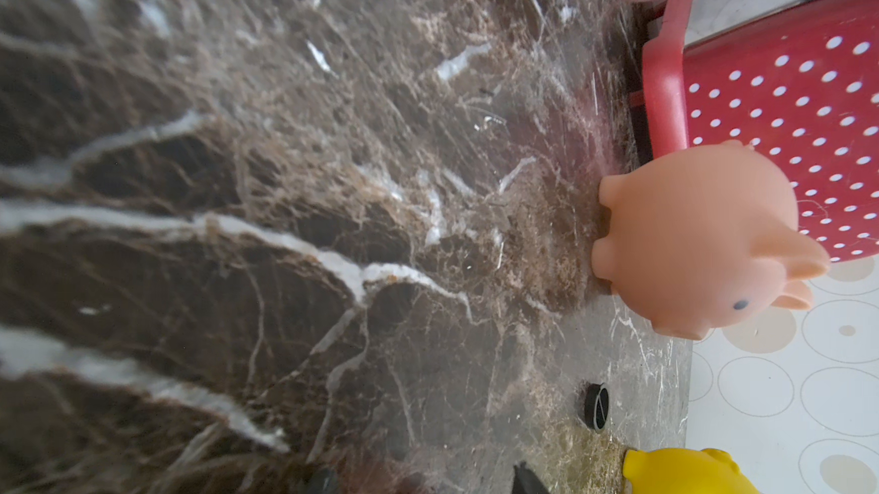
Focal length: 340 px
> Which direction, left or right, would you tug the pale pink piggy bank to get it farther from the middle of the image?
right
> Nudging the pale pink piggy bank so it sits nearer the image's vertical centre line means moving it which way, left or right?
left
